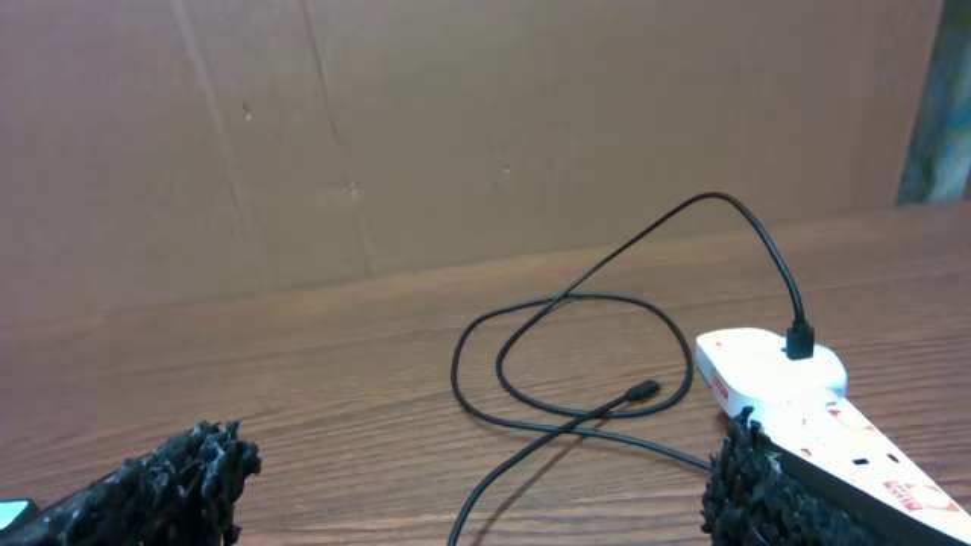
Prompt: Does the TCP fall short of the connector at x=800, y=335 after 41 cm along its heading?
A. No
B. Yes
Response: A

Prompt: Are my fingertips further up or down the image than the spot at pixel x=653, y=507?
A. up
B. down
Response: A

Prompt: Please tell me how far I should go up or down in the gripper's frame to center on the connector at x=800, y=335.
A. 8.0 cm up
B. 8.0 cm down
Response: B

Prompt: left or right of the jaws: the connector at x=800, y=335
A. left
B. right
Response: B

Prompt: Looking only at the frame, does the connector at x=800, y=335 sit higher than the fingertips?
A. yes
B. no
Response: A

